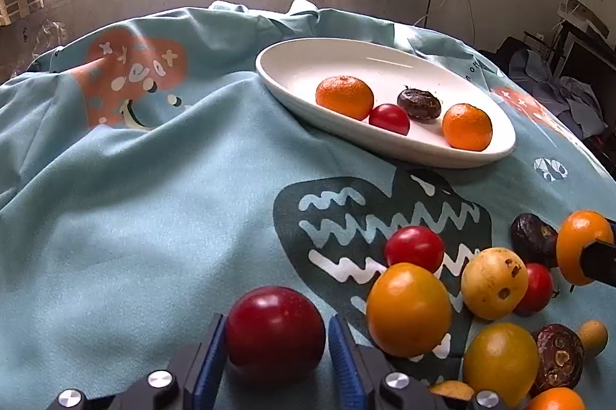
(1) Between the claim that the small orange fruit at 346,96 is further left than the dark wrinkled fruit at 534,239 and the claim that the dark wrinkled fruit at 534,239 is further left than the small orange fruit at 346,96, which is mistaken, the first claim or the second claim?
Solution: the second claim
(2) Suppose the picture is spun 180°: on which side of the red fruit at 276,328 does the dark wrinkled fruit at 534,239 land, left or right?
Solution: left
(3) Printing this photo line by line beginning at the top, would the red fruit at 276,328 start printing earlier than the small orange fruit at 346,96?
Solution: no
